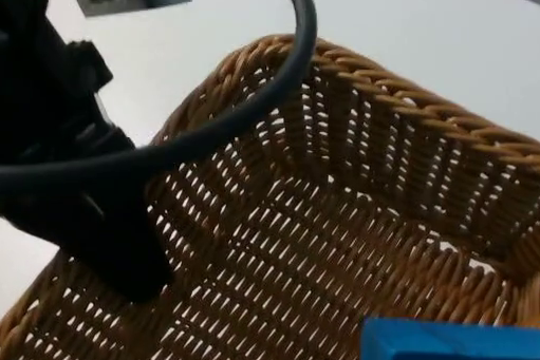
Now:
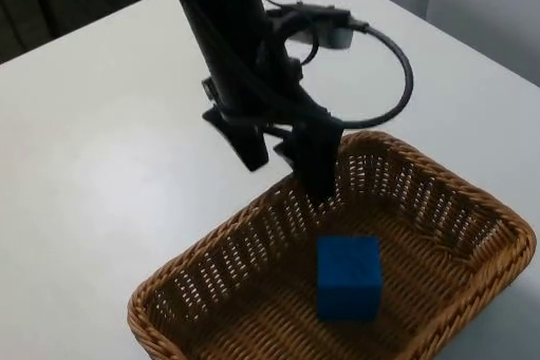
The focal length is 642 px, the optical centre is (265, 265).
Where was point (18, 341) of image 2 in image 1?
out of view
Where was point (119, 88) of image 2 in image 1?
hidden
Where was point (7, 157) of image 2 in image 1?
out of view
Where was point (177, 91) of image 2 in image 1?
hidden
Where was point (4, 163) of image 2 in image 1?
out of view
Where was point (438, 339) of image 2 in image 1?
out of view
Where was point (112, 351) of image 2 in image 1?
out of view
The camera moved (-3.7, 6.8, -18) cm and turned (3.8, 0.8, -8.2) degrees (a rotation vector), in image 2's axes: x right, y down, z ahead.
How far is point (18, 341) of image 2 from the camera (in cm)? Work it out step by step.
Same point in image 1: out of view, so can't triangulate
Estimated depth ≈ 55.2 cm
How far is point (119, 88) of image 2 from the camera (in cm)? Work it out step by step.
Same point in image 1: hidden, so can't triangulate
Estimated depth ≈ 75.4 cm
